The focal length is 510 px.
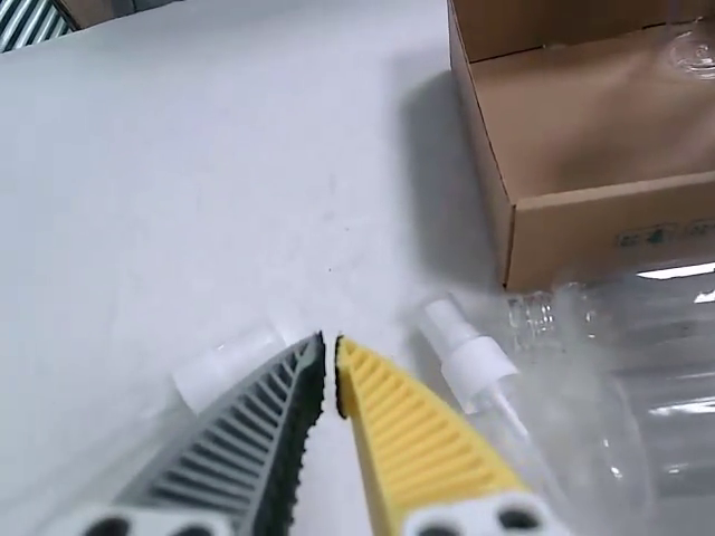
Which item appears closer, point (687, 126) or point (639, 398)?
point (639, 398)

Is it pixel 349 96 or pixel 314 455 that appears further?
pixel 349 96

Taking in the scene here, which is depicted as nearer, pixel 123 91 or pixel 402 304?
pixel 402 304

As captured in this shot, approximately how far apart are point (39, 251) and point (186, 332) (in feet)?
0.327

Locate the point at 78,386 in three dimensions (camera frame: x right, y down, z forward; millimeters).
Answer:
(-109, 50, 208)

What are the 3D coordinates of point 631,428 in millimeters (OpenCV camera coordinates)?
(87, 51, 156)

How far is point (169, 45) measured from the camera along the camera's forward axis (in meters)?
0.324

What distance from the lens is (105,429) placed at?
19.6 centimetres

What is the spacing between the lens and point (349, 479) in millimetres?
172

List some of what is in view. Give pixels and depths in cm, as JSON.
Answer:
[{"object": "loose bottles", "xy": [626, 370], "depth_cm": 16.5}, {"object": "small white cap", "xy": [221, 366], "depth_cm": 19.3}]

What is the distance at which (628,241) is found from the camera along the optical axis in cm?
16.5

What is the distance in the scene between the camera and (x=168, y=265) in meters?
0.232

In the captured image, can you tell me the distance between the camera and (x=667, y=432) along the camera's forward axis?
15.4 cm

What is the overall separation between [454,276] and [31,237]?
211mm

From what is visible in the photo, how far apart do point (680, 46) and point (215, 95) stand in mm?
238

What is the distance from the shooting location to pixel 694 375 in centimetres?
16.0

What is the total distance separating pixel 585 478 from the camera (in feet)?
0.502

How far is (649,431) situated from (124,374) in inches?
7.47
